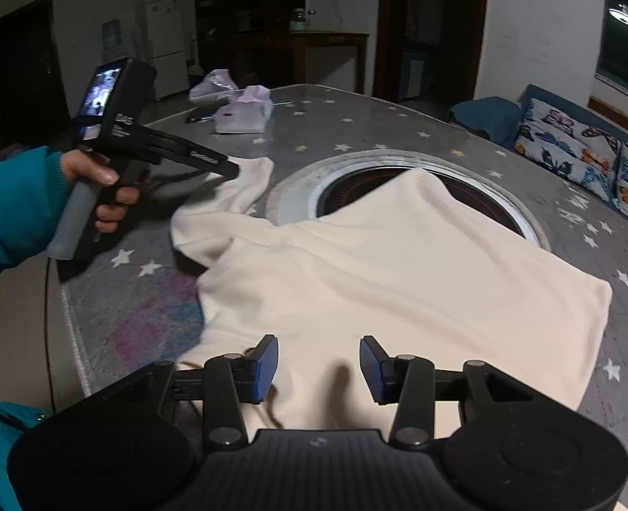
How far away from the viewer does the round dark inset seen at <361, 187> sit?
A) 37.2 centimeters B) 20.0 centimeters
A)
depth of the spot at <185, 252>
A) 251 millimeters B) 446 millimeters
A)
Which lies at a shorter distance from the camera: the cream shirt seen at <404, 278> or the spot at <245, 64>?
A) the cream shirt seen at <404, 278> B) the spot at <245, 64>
A)
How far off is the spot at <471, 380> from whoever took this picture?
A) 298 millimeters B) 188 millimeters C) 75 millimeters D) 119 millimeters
C)
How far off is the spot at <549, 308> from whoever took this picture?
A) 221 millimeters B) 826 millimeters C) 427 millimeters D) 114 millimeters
A)
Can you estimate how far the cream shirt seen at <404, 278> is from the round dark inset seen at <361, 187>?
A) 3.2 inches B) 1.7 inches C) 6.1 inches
C)
